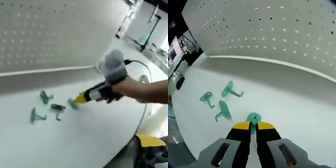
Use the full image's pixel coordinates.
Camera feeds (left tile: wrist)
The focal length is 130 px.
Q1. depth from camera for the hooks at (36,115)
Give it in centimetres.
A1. 31.9 centimetres.

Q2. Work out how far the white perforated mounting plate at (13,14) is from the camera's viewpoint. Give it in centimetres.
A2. 25.2 centimetres.

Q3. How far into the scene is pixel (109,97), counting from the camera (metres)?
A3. 0.375 metres.

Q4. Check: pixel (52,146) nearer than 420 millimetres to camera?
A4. Yes.

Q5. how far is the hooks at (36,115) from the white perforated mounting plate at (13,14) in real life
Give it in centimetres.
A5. 26.9 centimetres.

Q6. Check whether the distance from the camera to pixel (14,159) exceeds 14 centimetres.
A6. Yes.

